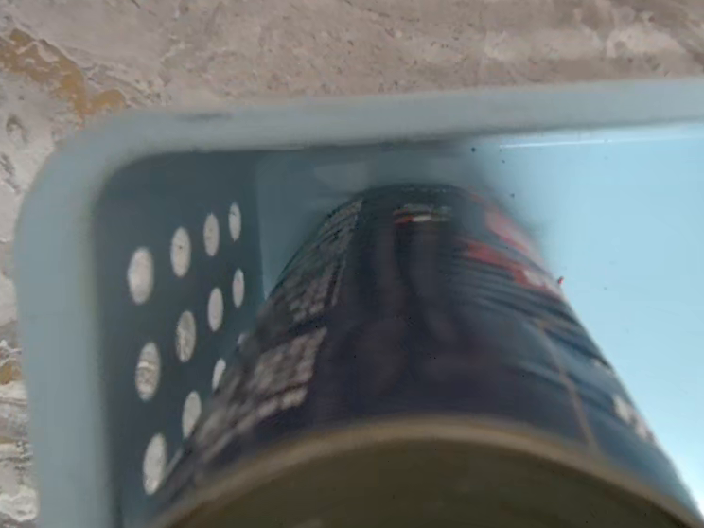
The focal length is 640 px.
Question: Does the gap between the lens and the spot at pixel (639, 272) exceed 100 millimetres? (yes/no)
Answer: yes

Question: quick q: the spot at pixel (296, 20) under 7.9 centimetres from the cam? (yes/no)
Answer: no

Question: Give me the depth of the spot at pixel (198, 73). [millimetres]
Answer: About 166 millimetres from the camera.

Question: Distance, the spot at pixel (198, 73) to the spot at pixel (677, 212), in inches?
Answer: approx 5.1 inches

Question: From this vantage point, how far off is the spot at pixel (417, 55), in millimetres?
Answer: It's 160 millimetres away.

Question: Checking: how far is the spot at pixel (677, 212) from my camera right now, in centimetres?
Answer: Roughly 16.0 centimetres from the viewpoint.

